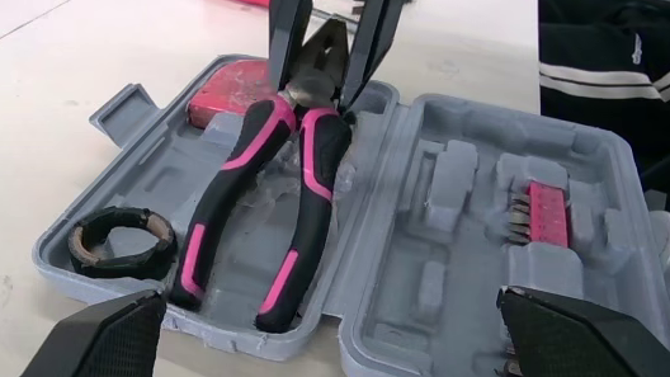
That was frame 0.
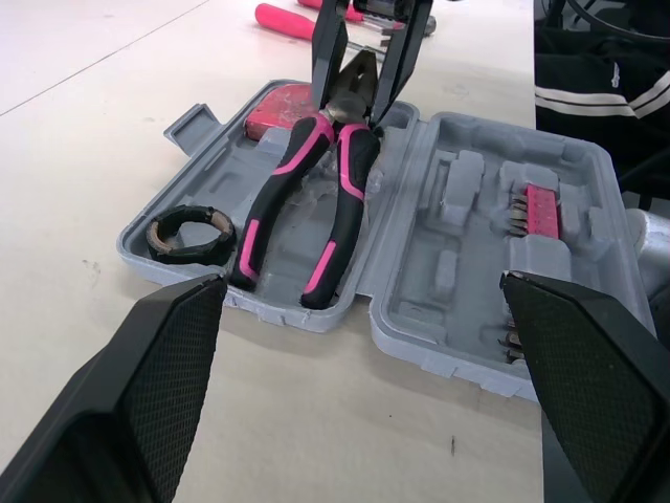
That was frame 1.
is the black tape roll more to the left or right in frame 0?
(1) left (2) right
1

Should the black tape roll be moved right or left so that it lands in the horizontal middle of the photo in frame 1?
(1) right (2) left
1

